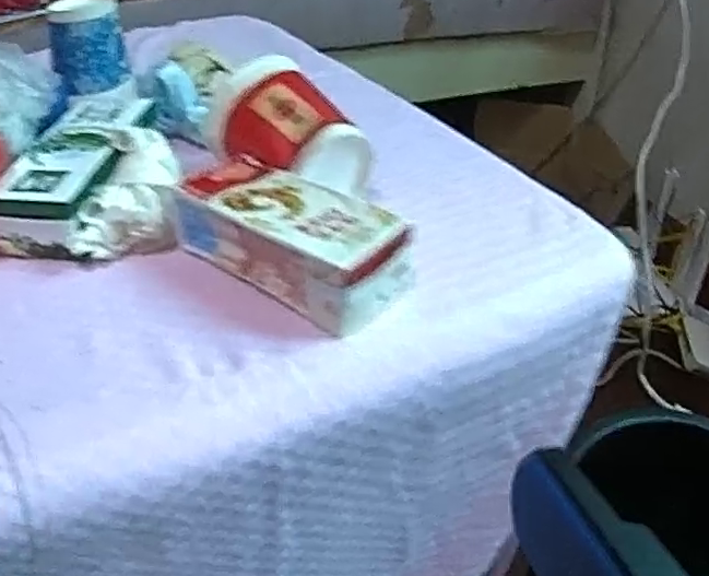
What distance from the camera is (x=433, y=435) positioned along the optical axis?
0.309 meters

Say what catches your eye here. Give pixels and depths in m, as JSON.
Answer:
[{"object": "trash", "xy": [127, 186], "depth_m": 0.320}, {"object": "table", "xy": [138, 394], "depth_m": 0.253}]

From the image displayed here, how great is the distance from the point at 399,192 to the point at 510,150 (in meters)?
0.862

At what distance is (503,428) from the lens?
33.9cm

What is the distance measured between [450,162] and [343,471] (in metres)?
0.219

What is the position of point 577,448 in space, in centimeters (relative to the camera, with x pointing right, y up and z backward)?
(18.0, -12.5, -49.9)

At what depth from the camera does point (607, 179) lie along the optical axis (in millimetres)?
1061

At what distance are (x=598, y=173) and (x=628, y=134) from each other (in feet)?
0.522

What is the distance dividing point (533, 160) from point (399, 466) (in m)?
0.994

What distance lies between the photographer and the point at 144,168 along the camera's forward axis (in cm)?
32.8

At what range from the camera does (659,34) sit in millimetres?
1044

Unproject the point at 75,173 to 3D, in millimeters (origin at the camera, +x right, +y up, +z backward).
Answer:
(-143, 60, -321)

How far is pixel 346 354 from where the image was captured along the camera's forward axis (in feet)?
0.920

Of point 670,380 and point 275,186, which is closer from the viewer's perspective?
point 275,186

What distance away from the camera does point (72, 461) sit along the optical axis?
226 mm

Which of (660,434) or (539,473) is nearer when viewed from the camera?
(539,473)

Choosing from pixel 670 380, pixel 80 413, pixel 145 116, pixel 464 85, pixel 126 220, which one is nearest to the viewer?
pixel 80 413

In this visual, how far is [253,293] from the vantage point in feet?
1.009
